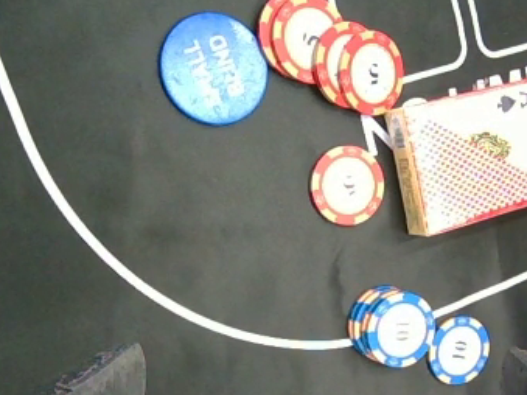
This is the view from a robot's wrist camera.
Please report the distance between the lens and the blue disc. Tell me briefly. Along the camera's viewing axis, the blue disc is 275 mm out.
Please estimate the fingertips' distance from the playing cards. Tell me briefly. Straight-line range from the fingertips to the playing cards: 210 mm.
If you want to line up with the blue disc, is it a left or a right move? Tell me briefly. To center on the blue disc, the arm must translate left.
